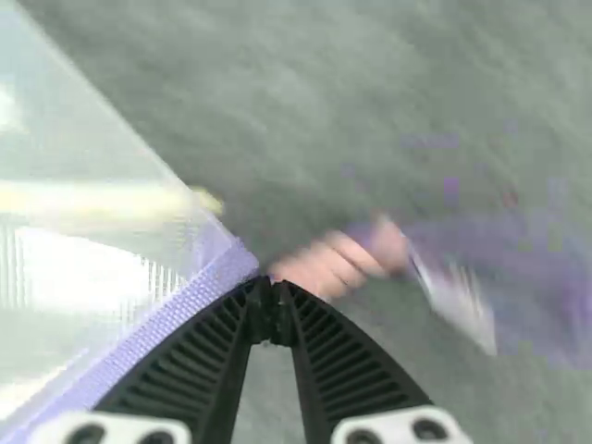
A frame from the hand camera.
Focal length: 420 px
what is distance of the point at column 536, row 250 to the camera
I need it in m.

About 0.168 m

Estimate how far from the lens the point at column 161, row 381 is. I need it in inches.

About 3.4 in

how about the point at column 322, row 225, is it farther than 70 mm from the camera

Yes

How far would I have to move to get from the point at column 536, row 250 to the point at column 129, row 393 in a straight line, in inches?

About 6.1 in

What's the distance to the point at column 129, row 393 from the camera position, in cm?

About 8.2 cm

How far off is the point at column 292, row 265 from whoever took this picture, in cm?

About 15.8 cm

